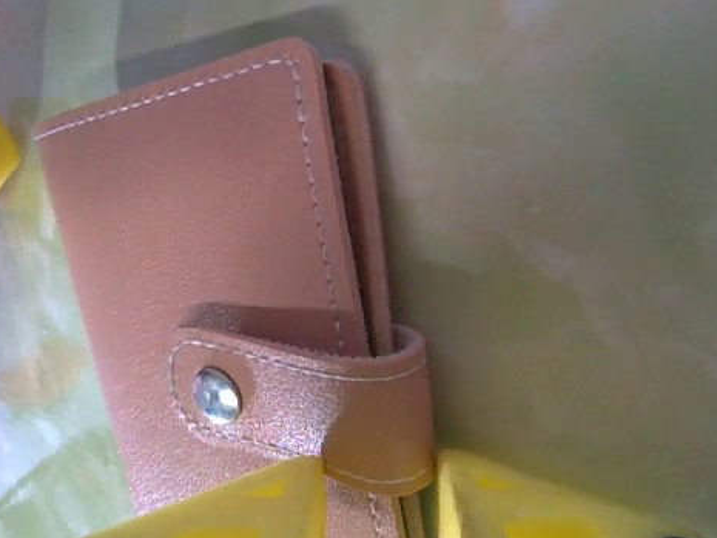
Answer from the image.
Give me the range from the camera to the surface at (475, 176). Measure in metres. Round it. 0.08 m
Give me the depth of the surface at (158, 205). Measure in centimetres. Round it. 11 cm
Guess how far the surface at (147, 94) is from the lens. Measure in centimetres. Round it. 10 cm
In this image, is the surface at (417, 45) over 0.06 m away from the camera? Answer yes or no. Yes
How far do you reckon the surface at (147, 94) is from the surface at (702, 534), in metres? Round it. 0.11 m
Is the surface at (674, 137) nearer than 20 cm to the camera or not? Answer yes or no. Yes
